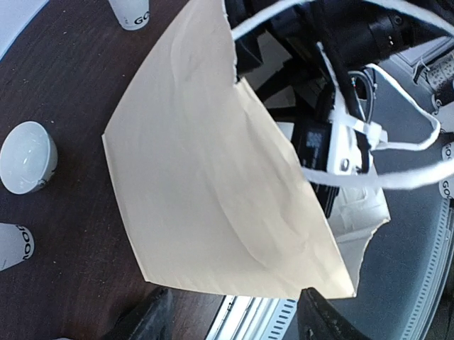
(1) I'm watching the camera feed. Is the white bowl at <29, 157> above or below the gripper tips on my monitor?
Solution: The white bowl at <29, 157> appears above the gripper tips in the image.
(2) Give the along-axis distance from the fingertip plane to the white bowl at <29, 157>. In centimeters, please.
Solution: Still 23.0 cm.
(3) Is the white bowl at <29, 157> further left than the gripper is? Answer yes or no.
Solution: Yes.
